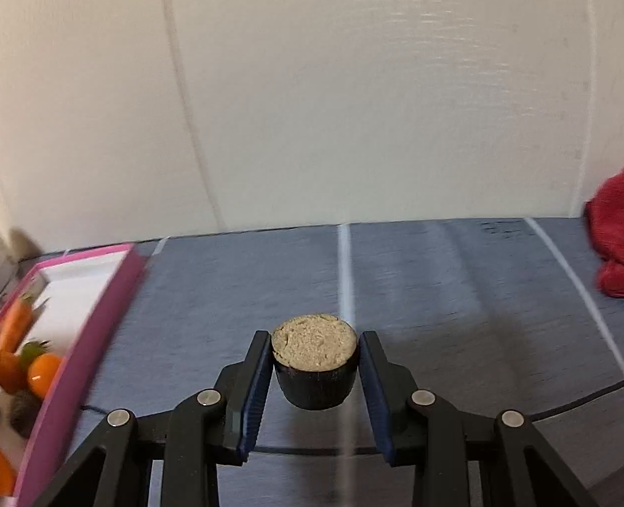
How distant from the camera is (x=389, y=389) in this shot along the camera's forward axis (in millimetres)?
83

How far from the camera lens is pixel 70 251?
35.0 cm

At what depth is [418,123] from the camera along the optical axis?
23.2 cm

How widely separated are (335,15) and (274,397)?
0.271 m

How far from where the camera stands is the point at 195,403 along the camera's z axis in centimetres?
7.4

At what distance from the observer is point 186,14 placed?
0.184 metres

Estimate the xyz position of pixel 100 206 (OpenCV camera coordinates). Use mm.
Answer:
(-257, -58, 306)

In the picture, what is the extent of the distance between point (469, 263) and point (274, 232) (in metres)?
0.183

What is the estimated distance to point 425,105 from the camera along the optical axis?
22.2 centimetres

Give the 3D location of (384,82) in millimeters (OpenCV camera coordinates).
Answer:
(58, -138, 215)

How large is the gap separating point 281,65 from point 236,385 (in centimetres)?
23.1

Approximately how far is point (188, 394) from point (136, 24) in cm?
30.8

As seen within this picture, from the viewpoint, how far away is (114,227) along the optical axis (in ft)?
1.059

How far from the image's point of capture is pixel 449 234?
0.853 ft

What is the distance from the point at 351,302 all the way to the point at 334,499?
13.2 cm

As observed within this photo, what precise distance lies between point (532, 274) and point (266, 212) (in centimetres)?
25.0

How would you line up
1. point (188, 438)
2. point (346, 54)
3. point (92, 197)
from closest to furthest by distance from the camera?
point (188, 438)
point (346, 54)
point (92, 197)

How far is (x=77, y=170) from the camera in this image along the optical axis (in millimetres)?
278

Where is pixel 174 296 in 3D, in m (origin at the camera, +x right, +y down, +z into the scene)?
(-0.117, 0.037, 0.242)

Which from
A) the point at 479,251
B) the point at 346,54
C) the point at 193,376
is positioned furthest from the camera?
the point at 479,251

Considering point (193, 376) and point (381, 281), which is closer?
point (193, 376)

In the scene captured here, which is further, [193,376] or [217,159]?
[217,159]

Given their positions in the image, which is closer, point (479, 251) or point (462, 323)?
point (462, 323)
